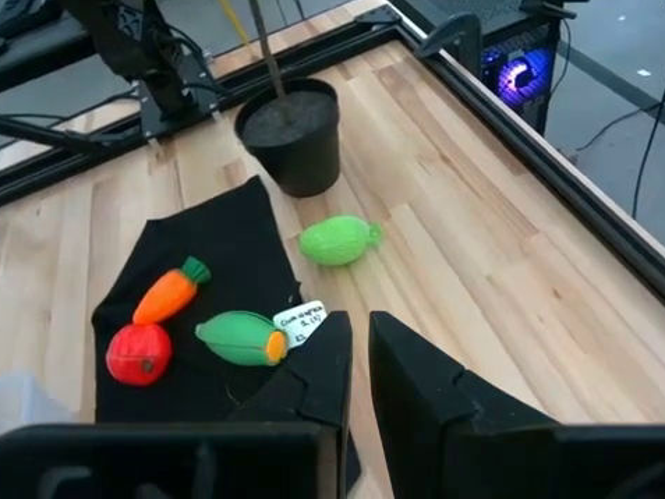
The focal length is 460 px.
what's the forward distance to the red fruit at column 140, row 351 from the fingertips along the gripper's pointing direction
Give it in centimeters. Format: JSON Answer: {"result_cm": 26.5}
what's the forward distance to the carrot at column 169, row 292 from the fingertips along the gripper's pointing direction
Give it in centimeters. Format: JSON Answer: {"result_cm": 32.9}
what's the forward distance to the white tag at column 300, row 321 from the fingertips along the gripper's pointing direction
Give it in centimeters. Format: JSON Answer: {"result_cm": 28.8}
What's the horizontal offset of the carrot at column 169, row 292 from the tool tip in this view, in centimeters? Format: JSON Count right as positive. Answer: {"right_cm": -16.6}
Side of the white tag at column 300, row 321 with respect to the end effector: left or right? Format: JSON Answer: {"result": "left"}
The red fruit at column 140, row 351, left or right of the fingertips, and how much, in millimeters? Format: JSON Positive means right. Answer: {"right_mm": -177}
